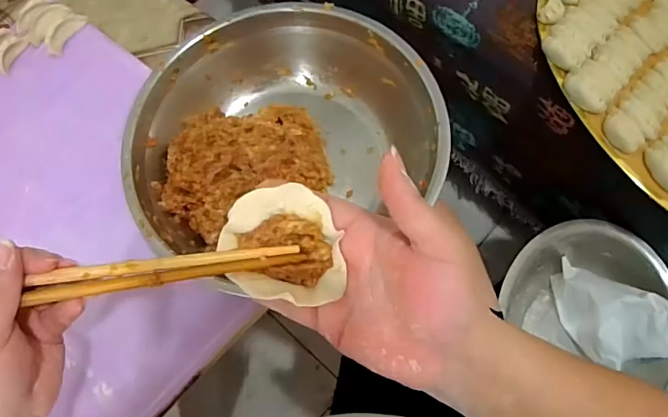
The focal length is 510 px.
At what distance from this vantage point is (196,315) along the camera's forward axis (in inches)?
15.88

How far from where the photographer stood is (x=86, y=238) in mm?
433

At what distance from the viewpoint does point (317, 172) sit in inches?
16.26

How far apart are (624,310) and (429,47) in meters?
0.451

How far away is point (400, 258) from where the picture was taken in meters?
0.256

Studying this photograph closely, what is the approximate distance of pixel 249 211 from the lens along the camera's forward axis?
11.03 inches

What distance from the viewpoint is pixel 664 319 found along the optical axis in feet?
1.872

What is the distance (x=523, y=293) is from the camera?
2.202 ft

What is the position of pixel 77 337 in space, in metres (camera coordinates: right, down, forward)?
(-0.226, 0.108, 0.396)

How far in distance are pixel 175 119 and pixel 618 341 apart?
0.612 m

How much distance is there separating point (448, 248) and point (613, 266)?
0.571 metres

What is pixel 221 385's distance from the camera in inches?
34.51

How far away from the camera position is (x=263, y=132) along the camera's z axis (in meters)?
0.408

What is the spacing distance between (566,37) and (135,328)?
55.6 cm

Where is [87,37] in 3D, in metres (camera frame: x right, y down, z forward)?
(-0.271, -0.205, 0.505)

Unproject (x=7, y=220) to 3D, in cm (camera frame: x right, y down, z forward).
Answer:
(-32.8, 0.1, 43.7)
